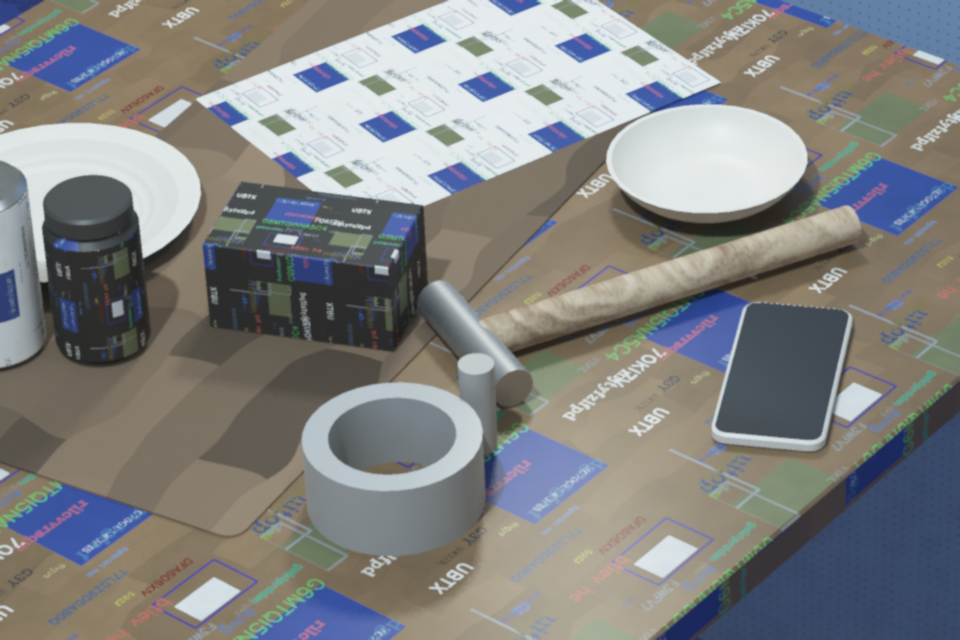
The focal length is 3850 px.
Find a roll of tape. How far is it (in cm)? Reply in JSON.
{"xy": [398, 499], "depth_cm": 222.5}
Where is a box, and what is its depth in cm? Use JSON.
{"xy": [316, 266], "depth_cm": 239.3}
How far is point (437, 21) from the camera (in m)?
2.75
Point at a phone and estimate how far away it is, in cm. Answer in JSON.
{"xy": [782, 377], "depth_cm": 236.5}
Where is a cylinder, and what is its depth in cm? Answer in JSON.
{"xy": [480, 394], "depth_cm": 230.0}
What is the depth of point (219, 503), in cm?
229.4
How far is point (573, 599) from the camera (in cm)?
221.0
